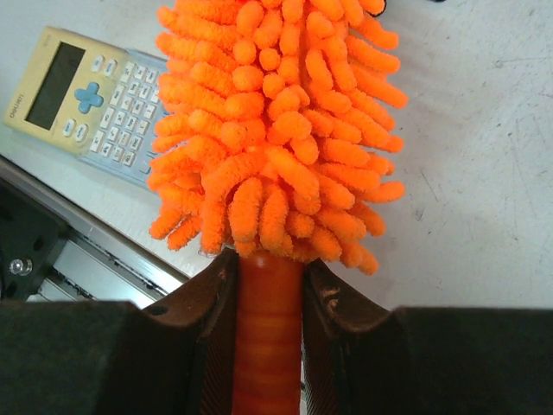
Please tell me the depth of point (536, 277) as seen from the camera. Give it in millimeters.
183 mm.
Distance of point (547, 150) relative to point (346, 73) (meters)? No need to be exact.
approx 0.15 m
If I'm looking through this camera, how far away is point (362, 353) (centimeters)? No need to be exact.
About 5 cm.
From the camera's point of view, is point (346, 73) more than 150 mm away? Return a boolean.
false
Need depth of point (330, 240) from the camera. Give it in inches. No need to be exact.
Somewhere near 4 in.
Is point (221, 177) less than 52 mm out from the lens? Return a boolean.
false
